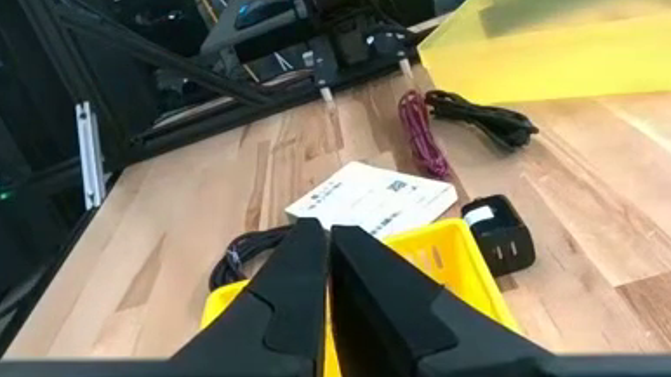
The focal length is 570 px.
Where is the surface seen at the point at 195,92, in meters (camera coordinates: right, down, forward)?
(-0.225, -0.153, 0.879)

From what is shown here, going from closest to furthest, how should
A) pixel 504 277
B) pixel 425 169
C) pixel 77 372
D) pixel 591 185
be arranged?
pixel 77 372, pixel 504 277, pixel 591 185, pixel 425 169

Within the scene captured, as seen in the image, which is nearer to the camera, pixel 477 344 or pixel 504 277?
pixel 477 344

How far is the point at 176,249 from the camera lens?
20.97 inches

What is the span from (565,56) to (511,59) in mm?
46

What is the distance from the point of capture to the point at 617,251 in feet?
1.159

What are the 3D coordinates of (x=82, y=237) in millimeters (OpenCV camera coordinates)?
(-296, 57, 636)

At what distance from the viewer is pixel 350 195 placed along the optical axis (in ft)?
1.617

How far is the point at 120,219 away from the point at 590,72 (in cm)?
51.2

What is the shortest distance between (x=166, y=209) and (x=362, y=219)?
27.3cm

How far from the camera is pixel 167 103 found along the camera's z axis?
880 millimetres

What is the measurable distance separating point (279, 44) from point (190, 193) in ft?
1.678

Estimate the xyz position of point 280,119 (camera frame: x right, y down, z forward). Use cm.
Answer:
(-7.6, -9.5, 75.6)

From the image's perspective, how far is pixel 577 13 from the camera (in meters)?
0.666

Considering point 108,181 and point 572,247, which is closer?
point 572,247

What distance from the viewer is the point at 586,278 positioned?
1.123 feet

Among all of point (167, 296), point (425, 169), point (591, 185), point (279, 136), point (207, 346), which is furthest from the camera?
point (279, 136)

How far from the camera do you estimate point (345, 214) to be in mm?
468

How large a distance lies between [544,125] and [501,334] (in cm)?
47.5

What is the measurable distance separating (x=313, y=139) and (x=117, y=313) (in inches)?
11.60

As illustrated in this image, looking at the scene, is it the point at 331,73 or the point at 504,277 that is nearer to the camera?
the point at 504,277

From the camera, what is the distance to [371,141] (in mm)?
598

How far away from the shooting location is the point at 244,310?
0.069 meters
